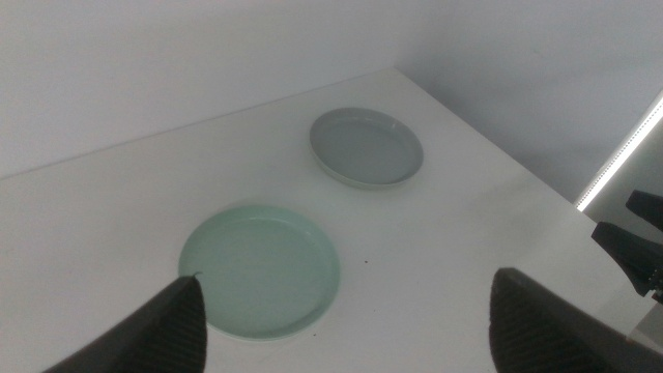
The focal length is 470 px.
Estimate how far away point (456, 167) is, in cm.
74.6
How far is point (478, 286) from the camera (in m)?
0.595
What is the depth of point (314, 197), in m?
0.655
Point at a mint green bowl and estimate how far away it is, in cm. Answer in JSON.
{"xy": [259, 270], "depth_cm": 55.9}
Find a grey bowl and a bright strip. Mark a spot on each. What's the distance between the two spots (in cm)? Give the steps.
Grey bowl: at (367, 147), depth ≈ 73.9 cm
Bright strip: at (622, 155), depth ≈ 76.1 cm
Gap in the image plane ≈ 41.3 cm
Depth gap = 76.1 − 73.9 = 2.2 cm
Straight-line distance = √(gap in the image plane² + depth gap²) = √(41.3² + 2.2²) = 41.4 cm
